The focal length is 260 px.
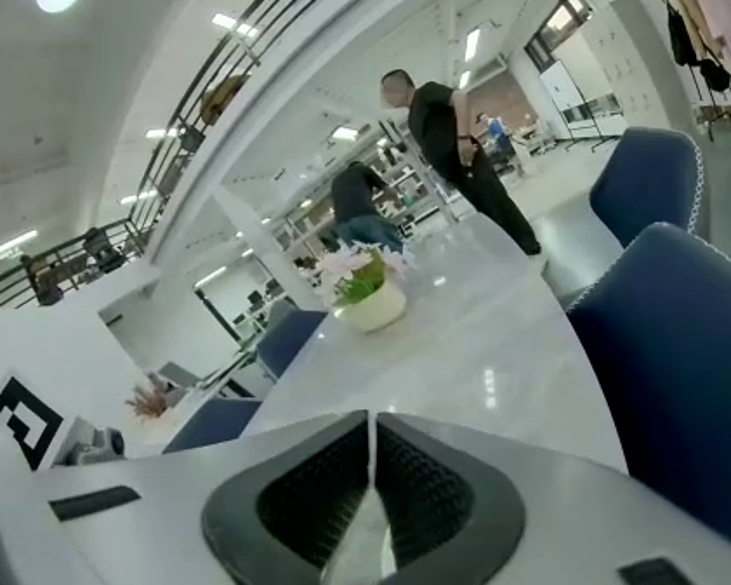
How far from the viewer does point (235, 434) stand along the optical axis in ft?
2.007

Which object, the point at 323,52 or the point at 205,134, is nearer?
the point at 323,52

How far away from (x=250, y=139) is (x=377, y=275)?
283.6 centimetres

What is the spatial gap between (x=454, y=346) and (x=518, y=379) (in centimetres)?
12.3

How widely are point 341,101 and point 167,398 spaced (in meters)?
3.997

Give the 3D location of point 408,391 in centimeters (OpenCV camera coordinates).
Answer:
(5.9, 13.5, 34.1)

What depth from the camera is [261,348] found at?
2.864ft

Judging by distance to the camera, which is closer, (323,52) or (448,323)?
(448,323)

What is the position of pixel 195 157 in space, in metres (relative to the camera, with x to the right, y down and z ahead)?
(-2.083, -1.642, 2.653)

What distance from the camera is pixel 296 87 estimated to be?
6.881 feet

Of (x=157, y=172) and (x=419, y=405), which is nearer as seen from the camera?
(x=419, y=405)

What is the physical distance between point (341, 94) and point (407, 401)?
4.054m

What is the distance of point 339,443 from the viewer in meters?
0.086

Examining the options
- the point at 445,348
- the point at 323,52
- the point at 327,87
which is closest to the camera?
the point at 445,348

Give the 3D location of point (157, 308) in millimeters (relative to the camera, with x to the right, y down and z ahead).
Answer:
(-4248, 335, 4536)

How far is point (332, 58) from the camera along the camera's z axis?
6.279 ft

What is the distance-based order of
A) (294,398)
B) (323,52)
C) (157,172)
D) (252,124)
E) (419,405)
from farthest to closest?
1. (157,172)
2. (252,124)
3. (323,52)
4. (294,398)
5. (419,405)

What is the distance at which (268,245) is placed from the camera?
3.136m

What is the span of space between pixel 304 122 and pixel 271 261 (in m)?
2.037

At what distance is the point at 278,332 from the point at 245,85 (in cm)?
266.5

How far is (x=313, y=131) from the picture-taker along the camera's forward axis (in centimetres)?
368.9

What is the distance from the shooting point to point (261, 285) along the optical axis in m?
6.244

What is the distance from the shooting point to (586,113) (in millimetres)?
3077
